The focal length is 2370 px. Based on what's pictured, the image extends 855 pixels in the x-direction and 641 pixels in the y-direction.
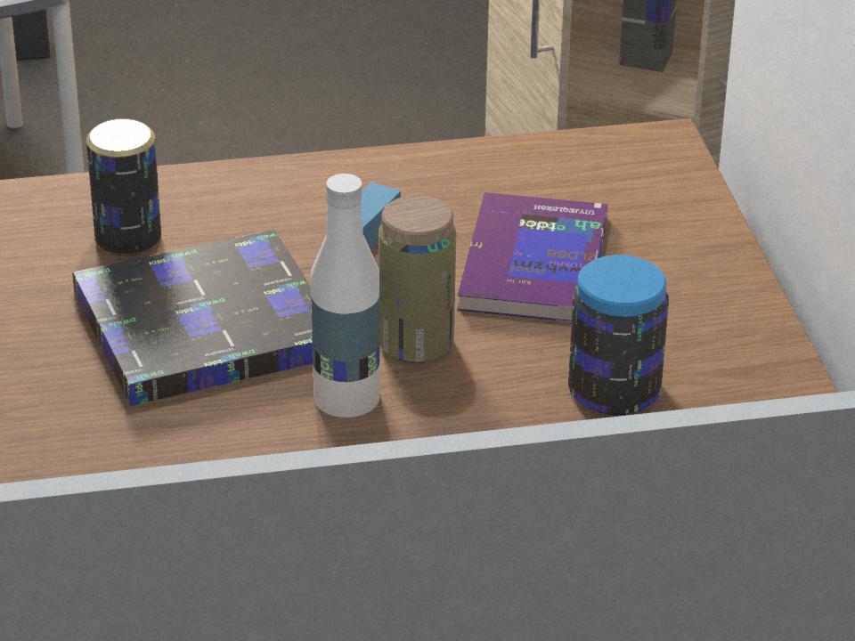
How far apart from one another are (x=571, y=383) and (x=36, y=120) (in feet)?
7.428

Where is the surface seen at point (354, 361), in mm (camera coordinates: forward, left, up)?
(2095, 65, -36)

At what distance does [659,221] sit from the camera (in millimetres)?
2396

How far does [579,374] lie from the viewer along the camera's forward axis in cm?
212.6

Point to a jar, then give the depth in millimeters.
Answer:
[618,335], 2078 millimeters

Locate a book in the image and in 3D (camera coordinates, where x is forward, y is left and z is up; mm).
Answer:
(530, 255), at (2311, -100, 63)

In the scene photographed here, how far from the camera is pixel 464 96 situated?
4.298 meters

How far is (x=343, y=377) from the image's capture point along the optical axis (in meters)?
2.104

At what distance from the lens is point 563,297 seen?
2.254m

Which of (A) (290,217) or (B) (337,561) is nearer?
(B) (337,561)

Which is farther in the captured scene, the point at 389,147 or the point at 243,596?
the point at 389,147

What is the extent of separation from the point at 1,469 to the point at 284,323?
0.304 metres

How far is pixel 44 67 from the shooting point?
14.331ft

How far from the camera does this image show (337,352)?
2.089 metres

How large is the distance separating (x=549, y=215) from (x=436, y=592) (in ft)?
2.173

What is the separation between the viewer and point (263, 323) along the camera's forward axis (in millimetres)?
2203

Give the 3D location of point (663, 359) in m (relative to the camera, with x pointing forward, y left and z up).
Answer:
(2.129, -0.212, -0.035)

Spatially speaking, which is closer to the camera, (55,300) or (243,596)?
(243,596)

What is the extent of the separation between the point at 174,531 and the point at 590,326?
517mm
